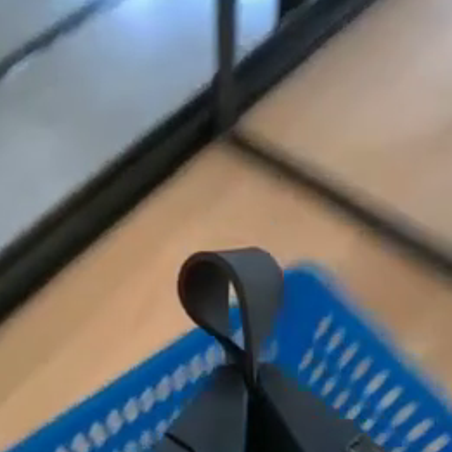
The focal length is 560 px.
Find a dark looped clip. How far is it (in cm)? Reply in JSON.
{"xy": [243, 269], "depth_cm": 10.8}
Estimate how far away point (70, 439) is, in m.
0.189
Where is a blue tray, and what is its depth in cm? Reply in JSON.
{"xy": [331, 348], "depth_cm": 21.3}
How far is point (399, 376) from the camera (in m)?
0.190
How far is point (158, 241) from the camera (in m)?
0.288
